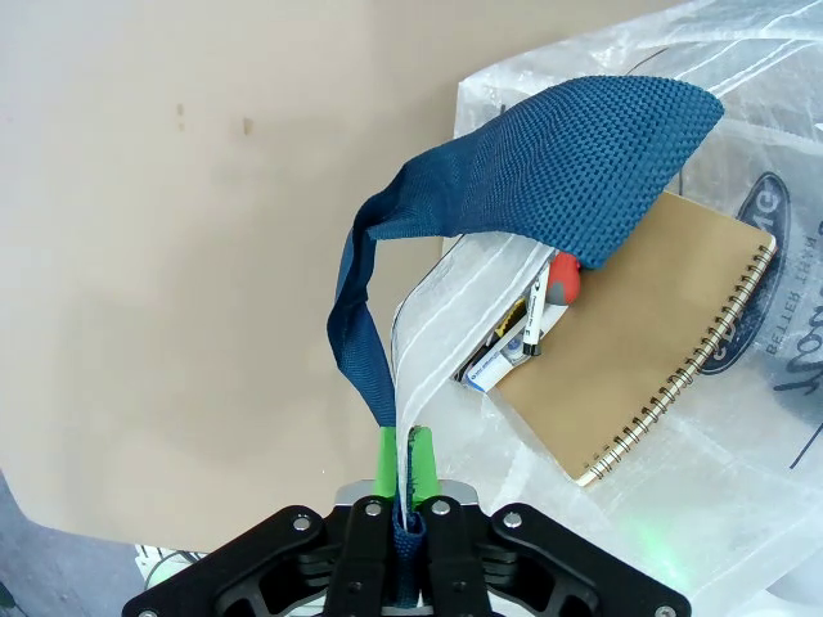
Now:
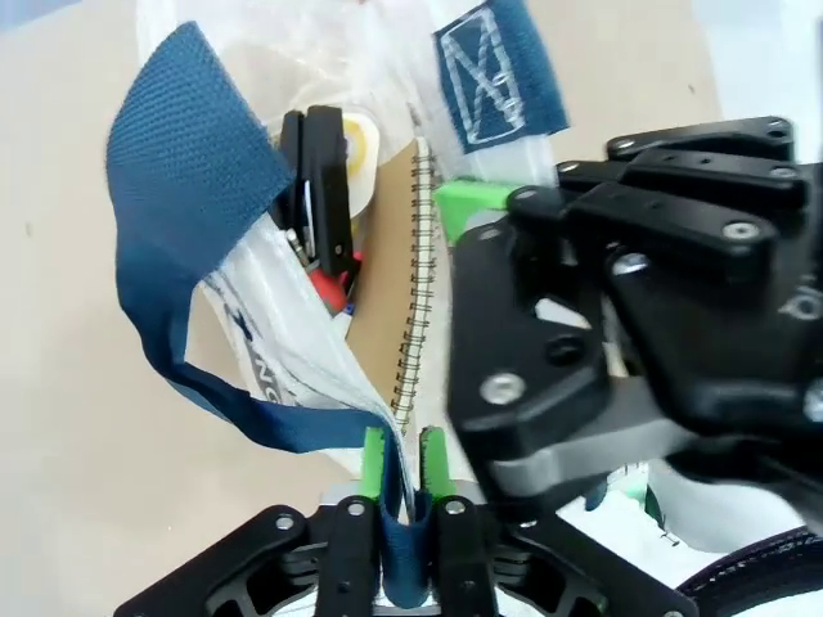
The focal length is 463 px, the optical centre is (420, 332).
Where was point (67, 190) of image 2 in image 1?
[304, 80]
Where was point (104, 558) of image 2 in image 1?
[231, 474]
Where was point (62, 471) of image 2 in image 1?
[215, 374]
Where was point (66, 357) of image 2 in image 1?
[260, 256]
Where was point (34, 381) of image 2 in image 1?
[211, 272]
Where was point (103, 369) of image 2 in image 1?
[301, 277]
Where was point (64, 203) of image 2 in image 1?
[298, 93]
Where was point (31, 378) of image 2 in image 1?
[209, 269]
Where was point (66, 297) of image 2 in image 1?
[277, 192]
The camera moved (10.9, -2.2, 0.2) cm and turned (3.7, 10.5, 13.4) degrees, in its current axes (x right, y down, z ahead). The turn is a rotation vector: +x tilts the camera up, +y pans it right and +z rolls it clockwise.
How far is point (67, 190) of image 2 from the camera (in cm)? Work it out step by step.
Match in image 1: (304, 80)
Lens distortion: too large to triangulate
Depth ≈ 29.3 cm
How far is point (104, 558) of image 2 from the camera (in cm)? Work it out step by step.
Match in image 1: (231, 474)
Lens distortion: too large to triangulate
Depth ≈ 35.2 cm
